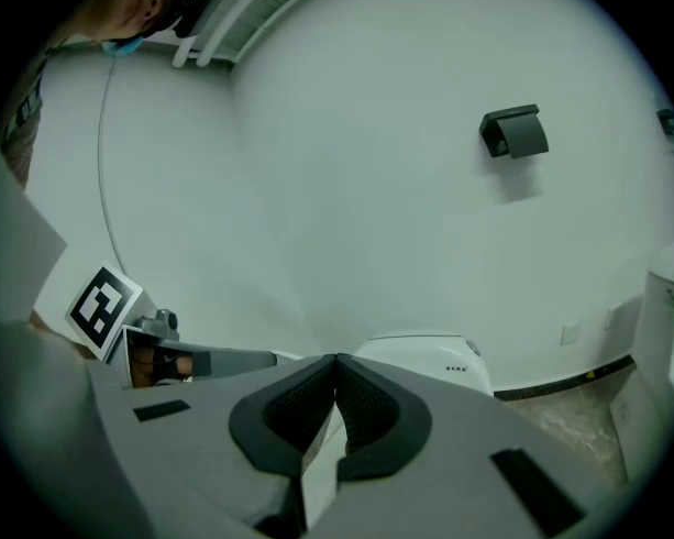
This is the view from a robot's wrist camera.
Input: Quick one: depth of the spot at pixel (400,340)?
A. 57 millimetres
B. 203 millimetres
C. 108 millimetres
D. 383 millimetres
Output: D.
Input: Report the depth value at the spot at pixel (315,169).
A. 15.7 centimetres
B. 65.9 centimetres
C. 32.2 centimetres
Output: B.
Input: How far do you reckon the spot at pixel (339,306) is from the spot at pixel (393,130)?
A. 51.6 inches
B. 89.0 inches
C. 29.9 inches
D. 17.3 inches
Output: C.
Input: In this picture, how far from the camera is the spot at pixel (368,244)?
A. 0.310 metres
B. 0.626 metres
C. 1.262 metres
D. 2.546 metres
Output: B.
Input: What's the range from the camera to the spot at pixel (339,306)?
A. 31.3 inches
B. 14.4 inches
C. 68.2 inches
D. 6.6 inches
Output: A.
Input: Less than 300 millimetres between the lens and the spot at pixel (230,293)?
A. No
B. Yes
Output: A.
